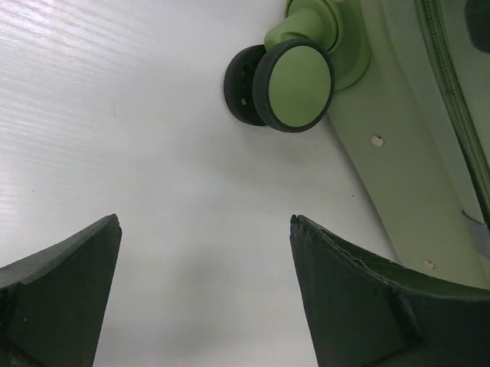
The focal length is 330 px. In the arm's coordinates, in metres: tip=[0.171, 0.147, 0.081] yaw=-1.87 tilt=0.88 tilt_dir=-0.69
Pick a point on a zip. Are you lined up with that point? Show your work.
Zip: pixel (485, 181)
Going straight down, the gripper lands at: (156, 200)
Offset right in the picture ~ 0.140 m
Offset up in the picture ~ 0.016 m
Picture right, in the arm's axes = (cos(yaw), sin(yaw)) = (cos(-1.87), sin(-1.87)) = (-0.295, -0.956)
Picture up, in the arm's axes = (-sin(yaw), cos(yaw)) = (0.956, -0.295)
Move = offset right * picture right + offset up * picture up = 0.140 * (-0.295, -0.956) + 0.016 * (0.956, -0.295) = (-0.026, -0.139) m
Target = tip + move = (0.171, 0.147) + (-0.026, -0.139) = (0.145, 0.008) m
Distance to move = sqrt((-0.026)**2 + (-0.139)**2) = 0.141 m
Lined up (within 0.02 m)? 0.141 >= 0.02, so no
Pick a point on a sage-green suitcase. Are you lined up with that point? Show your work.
Sage-green suitcase: pixel (374, 60)
Going straight down, the gripper lands at: (156, 200)
Offset right in the picture ~ 0.104 m
Offset up in the picture ~ 0.082 m
Picture right, in the arm's axes = (cos(yaw), sin(yaw)) = (cos(-1.87), sin(-1.87)) = (-0.295, -0.956)
Picture up, in the arm's axes = (-sin(yaw), cos(yaw)) = (0.956, -0.295)
Move = offset right * picture right + offset up * picture up = 0.104 * (-0.295, -0.956) + 0.082 * (0.956, -0.295) = (0.048, -0.124) m
Target = tip + move = (0.171, 0.147) + (0.048, -0.124) = (0.219, 0.023) m
Distance to move = sqrt(0.048**2 + (-0.124)**2) = 0.133 m
Lined up (within 0.02 m)? 0.133 >= 0.02, so no
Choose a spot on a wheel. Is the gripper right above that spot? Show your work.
Wheel: pixel (293, 88)
Going straight down, the gripper lands at: (156, 200)
Offset right in the picture ~ 0.068 m
Offset up in the picture ~ 0.069 m
Picture right, in the arm's axes = (cos(yaw), sin(yaw)) = (cos(-1.87), sin(-1.87)) = (-0.295, -0.956)
Picture up, in the arm's axes = (-sin(yaw), cos(yaw)) = (0.956, -0.295)
Move = offset right * picture right + offset up * picture up = 0.068 * (-0.295, -0.956) + 0.069 * (0.956, -0.295) = (0.046, -0.085) m
Target = tip + move = (0.171, 0.147) + (0.046, -0.085) = (0.217, 0.062) m
Distance to move = sqrt(0.046**2 + (-0.085)**2) = 0.097 m
Lined up (within 0.02 m)? 0.097 >= 0.02, so no
